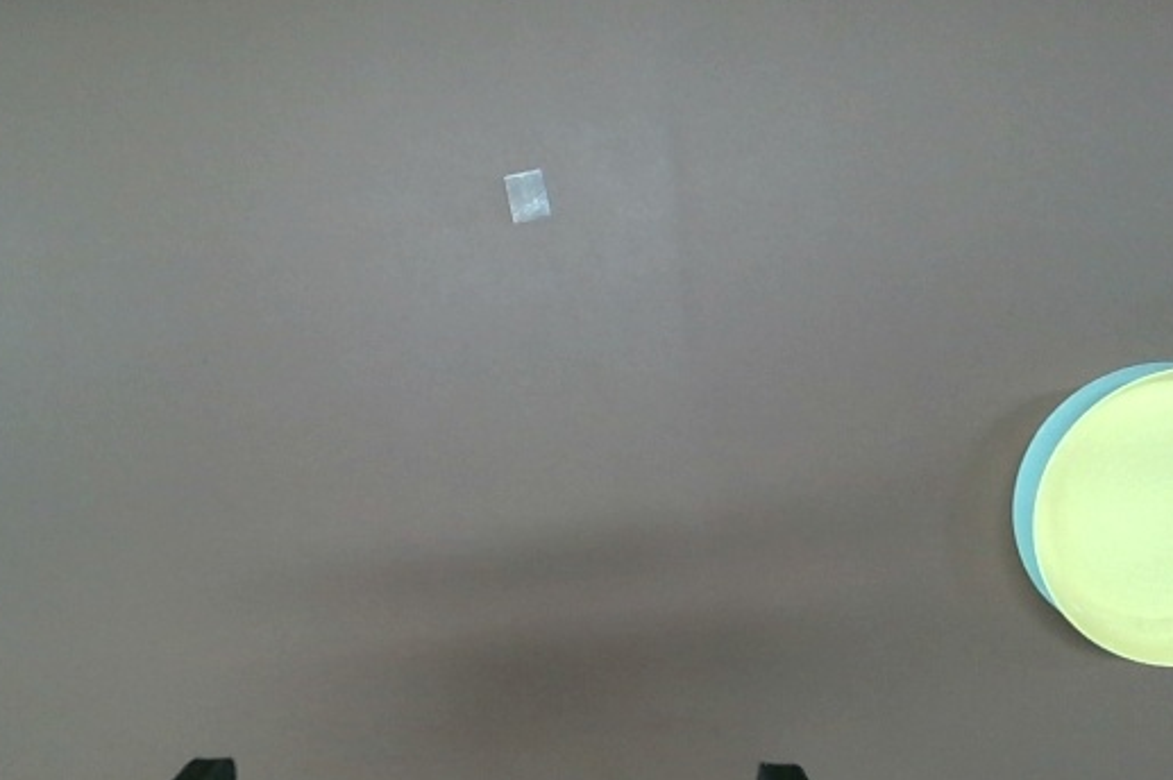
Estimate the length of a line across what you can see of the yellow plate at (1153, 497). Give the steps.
Physical span ≈ 18.5 cm
Edges: (1153, 375), (1153, 663)
Apparent span = 663 − 375 = 288 px
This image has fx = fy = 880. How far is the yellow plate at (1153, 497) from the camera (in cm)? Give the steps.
Depth = focal length × physical span / apparent span = 880 × 18.5 / 288 = 56.5 cm
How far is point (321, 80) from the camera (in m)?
0.54
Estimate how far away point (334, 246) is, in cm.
55.5
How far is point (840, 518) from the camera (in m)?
0.57
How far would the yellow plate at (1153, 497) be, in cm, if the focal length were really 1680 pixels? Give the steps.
Depth = focal length × physical span / apparent span = 1680 × 18.5 / 288 = 107.9 cm
